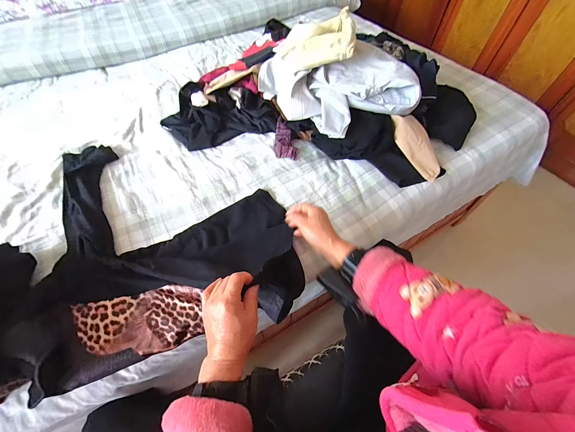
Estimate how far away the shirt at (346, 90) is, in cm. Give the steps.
Edges: (277, 103), (417, 76)
Real size ≈ 39.0 cm
Apparent size = √((417 - 277)² + (103 - 76)²) = 143 px
Focal length ≈ 260 px
Depth = focal length × real size / apparent size = 260 × 39.0 / 143 = 70.9 cm
